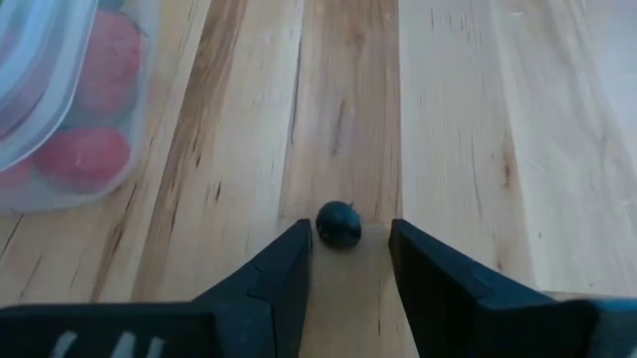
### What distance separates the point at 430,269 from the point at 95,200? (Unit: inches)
4.7 in

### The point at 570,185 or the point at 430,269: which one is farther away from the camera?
the point at 570,185

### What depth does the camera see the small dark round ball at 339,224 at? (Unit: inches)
4.2 in

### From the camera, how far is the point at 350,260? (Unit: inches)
4.2 in

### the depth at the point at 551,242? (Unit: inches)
4.1 in

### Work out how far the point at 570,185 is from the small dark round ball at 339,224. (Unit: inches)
3.3 in

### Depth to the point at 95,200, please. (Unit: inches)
4.7 in

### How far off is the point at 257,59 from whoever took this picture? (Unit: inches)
5.3 in

